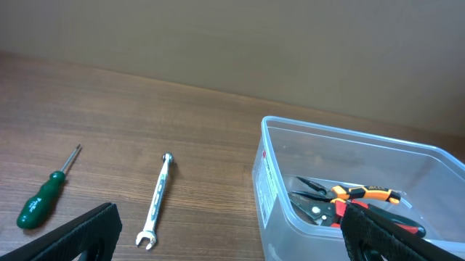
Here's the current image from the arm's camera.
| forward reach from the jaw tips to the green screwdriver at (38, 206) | 0.11 metres. |
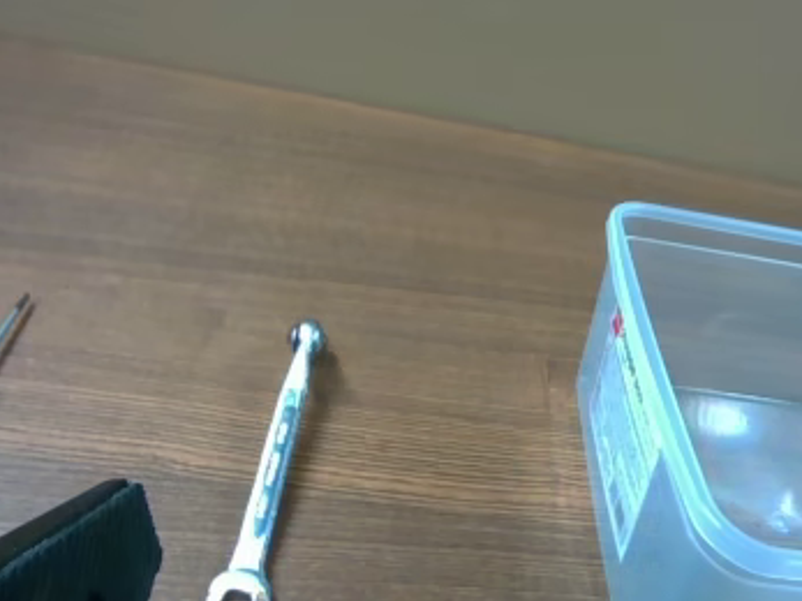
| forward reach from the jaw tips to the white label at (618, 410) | 0.15 metres. |
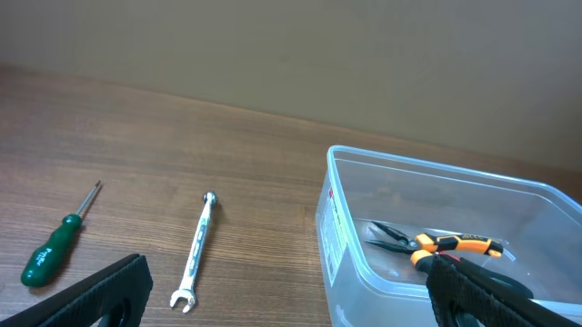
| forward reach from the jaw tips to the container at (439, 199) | 0.25 metres. |
